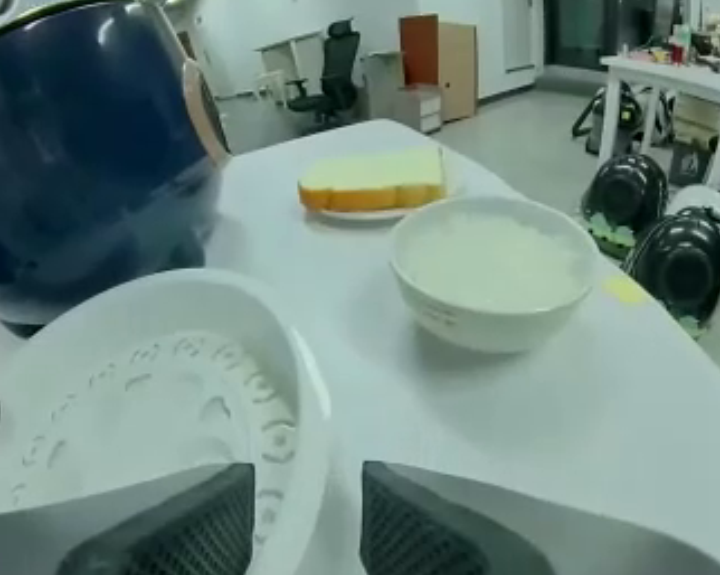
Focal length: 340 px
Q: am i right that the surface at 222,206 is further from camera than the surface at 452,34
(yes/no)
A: No.
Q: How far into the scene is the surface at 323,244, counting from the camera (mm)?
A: 264 millimetres.
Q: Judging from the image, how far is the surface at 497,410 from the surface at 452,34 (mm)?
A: 3377 millimetres.
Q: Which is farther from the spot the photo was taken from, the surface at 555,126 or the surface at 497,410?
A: The surface at 555,126.
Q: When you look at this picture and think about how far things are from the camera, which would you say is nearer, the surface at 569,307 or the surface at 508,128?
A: The surface at 569,307.
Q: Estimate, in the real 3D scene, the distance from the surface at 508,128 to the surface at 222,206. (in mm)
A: 3033 millimetres.
